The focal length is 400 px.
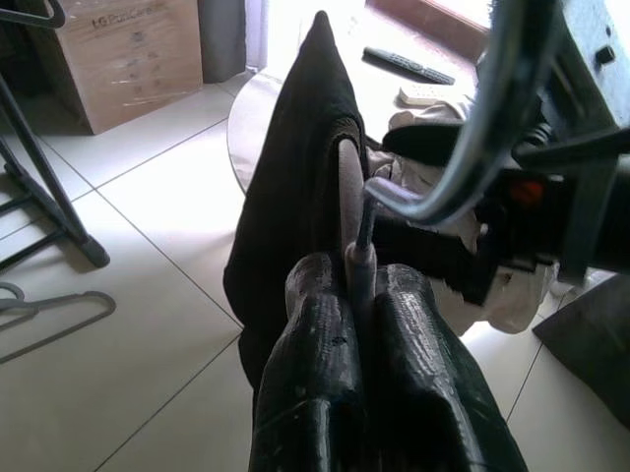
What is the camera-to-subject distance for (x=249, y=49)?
131.7 cm

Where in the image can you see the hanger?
(367, 222)

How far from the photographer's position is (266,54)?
4.222 ft

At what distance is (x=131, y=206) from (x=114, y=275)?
191 millimetres

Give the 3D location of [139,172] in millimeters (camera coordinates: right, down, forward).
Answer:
(-460, -171, 1028)

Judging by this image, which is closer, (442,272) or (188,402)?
(442,272)

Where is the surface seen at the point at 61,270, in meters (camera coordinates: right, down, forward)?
(-0.545, 0.070, 0.845)

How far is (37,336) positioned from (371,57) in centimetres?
87.0

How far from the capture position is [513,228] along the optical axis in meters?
0.154

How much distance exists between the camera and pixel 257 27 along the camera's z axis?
1.236 meters

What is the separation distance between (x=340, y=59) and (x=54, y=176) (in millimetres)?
716

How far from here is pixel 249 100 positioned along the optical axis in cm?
63.6

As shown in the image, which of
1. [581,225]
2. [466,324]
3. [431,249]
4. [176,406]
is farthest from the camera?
[176,406]

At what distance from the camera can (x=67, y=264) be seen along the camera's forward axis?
2.806 feet

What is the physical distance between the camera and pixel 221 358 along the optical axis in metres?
0.829

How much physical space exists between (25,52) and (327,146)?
3.923 feet

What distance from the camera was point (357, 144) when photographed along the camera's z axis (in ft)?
0.446

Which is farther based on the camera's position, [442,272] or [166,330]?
[166,330]
